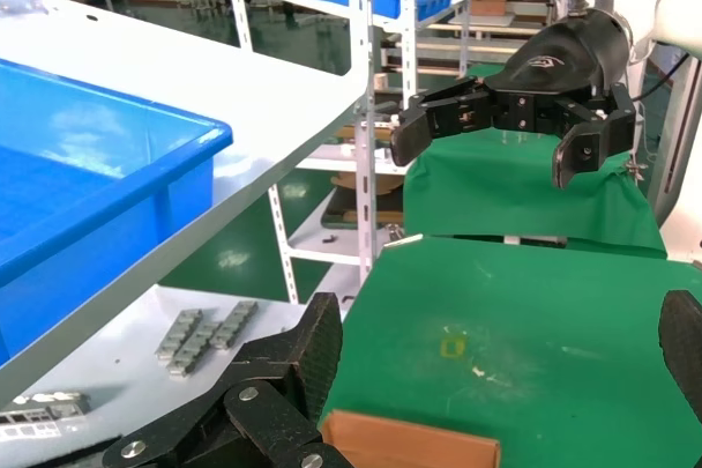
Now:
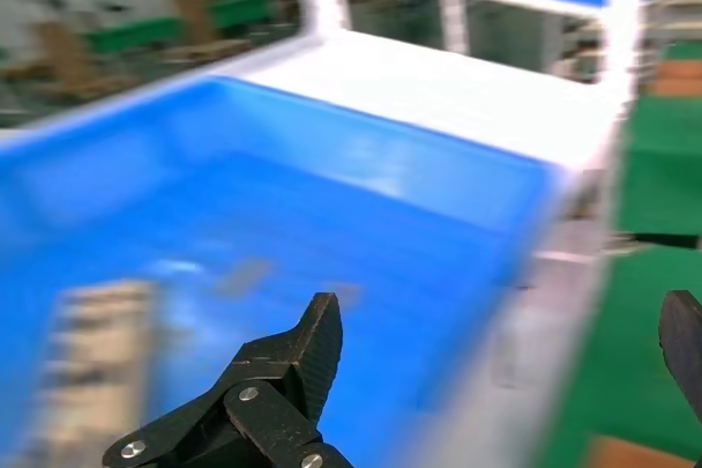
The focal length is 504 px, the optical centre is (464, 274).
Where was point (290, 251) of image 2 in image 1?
out of view
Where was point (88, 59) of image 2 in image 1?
out of view
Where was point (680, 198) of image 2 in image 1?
[475, 200]
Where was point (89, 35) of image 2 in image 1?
out of view
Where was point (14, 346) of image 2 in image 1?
out of view
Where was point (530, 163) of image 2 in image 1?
[201, 121]
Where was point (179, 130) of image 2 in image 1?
out of view
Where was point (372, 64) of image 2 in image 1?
[99, 38]
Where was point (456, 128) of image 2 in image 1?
[184, 106]
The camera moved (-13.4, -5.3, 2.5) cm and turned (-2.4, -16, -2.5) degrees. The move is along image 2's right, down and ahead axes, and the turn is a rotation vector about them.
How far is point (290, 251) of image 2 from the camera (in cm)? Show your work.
Match in image 1: out of view, so can't triangulate
Depth ~ 38.5 cm
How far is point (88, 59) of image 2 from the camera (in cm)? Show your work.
Match in image 1: out of view, so can't triangulate
Depth ~ 319.9 cm
